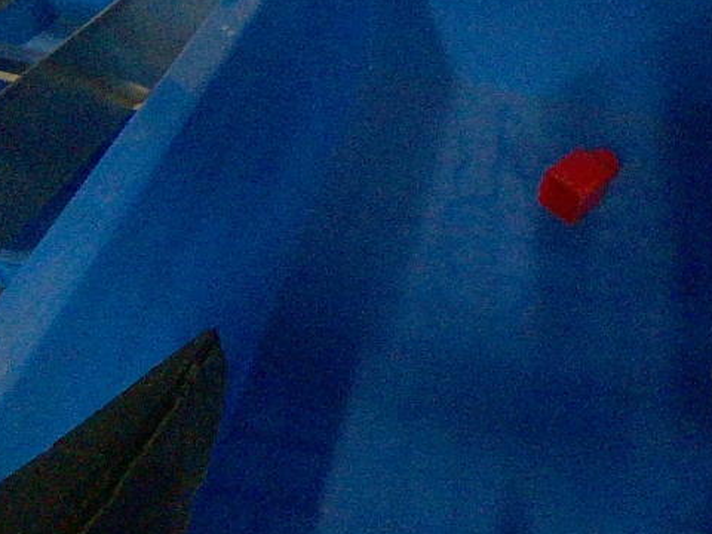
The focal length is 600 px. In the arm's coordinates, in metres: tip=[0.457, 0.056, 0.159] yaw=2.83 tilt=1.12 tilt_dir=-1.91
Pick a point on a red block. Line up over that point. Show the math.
Red block: pixel (577, 181)
Spot straight below the gripper: (412, 522)
Offset right in the picture: about 0.107 m
Offset up in the picture: about 0.209 m
Picture right, in the arm's axes = (cos(yaw), sin(yaw)) = (cos(2.83), sin(2.83)) = (-0.952, 0.307)
Picture up, in the arm's axes = (-sin(yaw), cos(yaw)) = (-0.307, -0.952)
Move = offset right * picture right + offset up * picture up = 0.107 * (-0.952, 0.307) + 0.209 * (-0.307, -0.952) = (-0.166, -0.166) m
Target = tip + move = (0.457, 0.056) + (-0.166, -0.166) = (0.291, -0.110) m
Distance to move = sqrt((-0.166)^2 + (-0.166)^2) = 0.235 m
Lined up before moving (within 0.02 m)? 0.235 >= 0.02, so no
